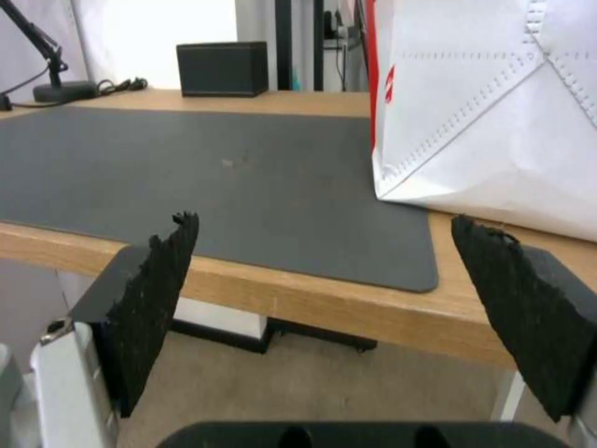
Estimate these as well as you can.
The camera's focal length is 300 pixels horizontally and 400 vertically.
* **pixel (165, 172) depth from viewpoint:** 14in
* **pixel (282, 346) depth from viewpoint:** 49in
* **pixel (482, 326) depth from viewpoint:** 6in
* **pixel (323, 407) depth from viewpoint:** 41in
